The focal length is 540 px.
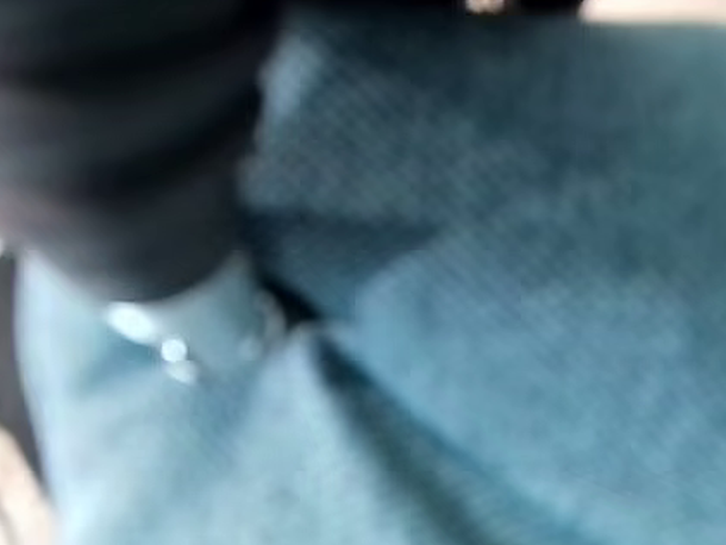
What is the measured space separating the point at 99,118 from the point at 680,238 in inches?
4.06

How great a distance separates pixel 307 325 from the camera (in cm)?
11.2

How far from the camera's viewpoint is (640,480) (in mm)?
98

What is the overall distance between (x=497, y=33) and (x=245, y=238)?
62 millimetres

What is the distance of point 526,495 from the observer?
103 mm

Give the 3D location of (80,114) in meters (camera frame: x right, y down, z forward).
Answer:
(-0.031, -0.018, 0.061)

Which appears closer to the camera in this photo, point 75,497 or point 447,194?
point 447,194

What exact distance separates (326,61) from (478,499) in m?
0.085

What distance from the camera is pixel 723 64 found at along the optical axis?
11.5cm

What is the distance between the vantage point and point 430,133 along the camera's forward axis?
0.318ft

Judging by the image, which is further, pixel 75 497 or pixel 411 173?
pixel 75 497

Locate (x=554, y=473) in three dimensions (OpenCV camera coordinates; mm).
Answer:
(35, 37, 100)

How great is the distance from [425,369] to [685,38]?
0.092 meters

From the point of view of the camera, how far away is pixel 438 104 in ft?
0.321

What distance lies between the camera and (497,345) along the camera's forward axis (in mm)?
98

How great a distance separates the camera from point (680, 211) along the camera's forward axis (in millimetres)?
110

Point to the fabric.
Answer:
[188, 335]

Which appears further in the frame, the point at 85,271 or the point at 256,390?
the point at 256,390
